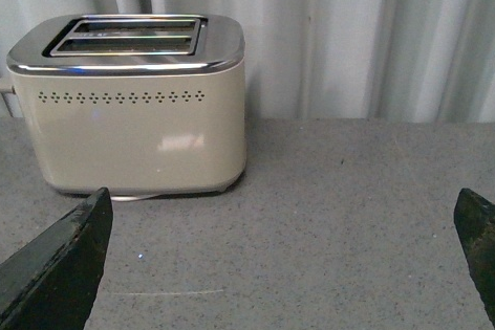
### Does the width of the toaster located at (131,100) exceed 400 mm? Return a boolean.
False

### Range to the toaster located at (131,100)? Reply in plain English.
The toaster located at (131,100) is at a depth of 16.6 in.

